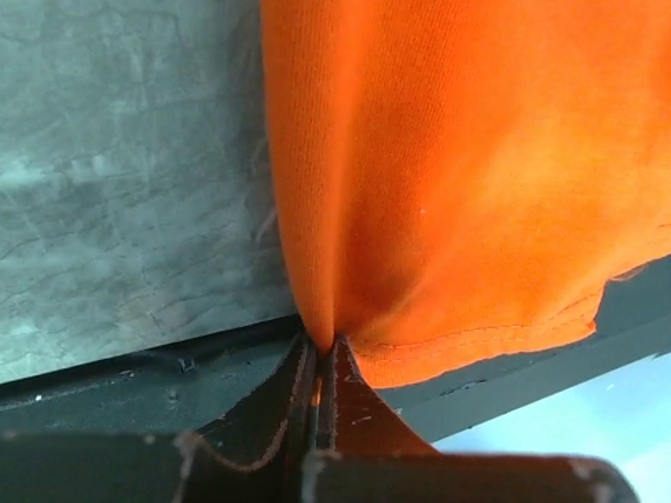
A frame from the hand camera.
* **the spot at (560, 393) observed depth:** 29.3 centimeters
* **the spot at (470, 161) observed depth:** 11.9 centimeters
* **distance from camera to the spot at (484, 188):** 12.8 centimeters
